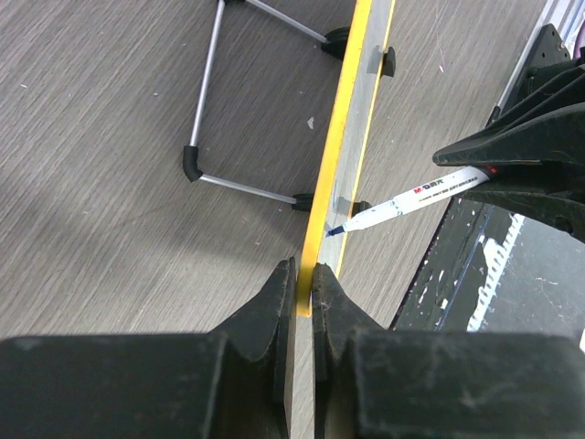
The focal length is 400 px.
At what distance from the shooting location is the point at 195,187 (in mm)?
304

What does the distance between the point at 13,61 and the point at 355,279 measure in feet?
1.02

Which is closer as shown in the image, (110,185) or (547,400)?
(547,400)

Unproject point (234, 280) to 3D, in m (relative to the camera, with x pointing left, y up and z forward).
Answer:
(0.047, -0.049, 0.322)

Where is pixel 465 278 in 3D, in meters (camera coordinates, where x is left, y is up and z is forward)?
(-0.205, -0.070, 0.457)

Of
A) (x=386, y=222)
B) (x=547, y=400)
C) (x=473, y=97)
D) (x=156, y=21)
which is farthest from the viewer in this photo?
(x=473, y=97)

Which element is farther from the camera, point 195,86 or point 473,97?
point 473,97

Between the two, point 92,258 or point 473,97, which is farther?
point 473,97

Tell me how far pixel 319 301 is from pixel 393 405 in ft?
0.23

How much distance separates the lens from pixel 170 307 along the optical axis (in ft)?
0.98

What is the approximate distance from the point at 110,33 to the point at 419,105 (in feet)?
0.97

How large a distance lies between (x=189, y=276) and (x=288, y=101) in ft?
0.55

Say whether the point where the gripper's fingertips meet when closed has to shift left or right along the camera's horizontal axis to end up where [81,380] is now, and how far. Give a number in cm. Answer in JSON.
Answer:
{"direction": "left", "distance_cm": 2.1}

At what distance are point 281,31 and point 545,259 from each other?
470 millimetres

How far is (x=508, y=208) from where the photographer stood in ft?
0.59

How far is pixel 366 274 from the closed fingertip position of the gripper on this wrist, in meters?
0.25

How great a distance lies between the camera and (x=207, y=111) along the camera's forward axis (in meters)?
0.31

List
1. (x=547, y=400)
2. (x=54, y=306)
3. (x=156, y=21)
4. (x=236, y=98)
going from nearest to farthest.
1. (x=547, y=400)
2. (x=54, y=306)
3. (x=156, y=21)
4. (x=236, y=98)

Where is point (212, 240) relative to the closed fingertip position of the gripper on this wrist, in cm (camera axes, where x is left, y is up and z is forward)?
(6.6, 0.2, 16.3)

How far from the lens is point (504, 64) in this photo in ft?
1.58

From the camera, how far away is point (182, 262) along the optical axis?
30.2 centimetres

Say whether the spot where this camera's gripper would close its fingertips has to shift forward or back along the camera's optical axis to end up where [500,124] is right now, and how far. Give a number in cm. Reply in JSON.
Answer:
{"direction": "forward", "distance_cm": 5.1}

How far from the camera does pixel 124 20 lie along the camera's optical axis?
0.28 m

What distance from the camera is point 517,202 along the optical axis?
17.2 cm

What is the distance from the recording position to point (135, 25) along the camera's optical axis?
28.0 centimetres

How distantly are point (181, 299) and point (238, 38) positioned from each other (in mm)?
209

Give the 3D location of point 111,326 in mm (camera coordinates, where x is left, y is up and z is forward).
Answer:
(127, -75, 279)
